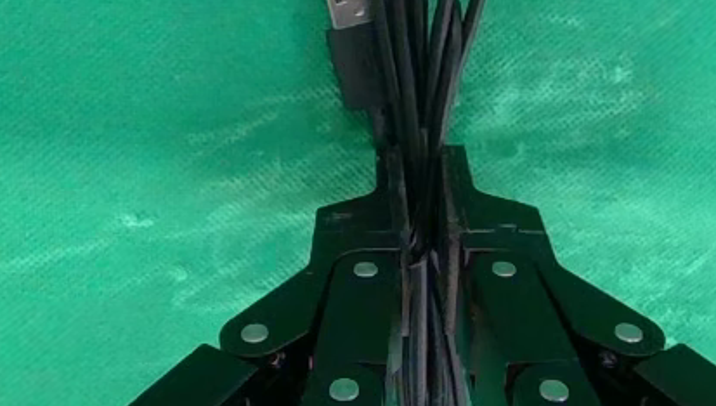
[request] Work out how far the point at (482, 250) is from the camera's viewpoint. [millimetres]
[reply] 122 millimetres
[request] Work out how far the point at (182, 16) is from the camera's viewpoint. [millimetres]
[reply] 164 millimetres
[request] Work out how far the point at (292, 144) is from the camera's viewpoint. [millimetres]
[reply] 174 millimetres
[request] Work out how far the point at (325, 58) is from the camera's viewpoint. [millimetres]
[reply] 169 millimetres
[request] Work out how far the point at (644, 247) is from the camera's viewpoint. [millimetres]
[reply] 189 millimetres
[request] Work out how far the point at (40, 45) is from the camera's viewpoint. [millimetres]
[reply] 163 millimetres
